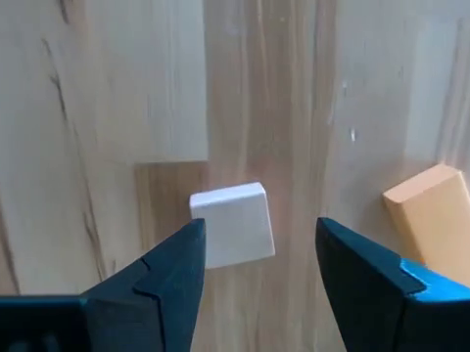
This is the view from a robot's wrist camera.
[request] Assuming grippers parked at each side edge of the image and the closer one picks things up, will the left gripper pick up the orange block at 439,227?
[reply] no
[request] If the orange block at 439,227 and the pale cube at 230,225 swapped places, would the orange block at 439,227 end up farther right in the picture?
[reply] no
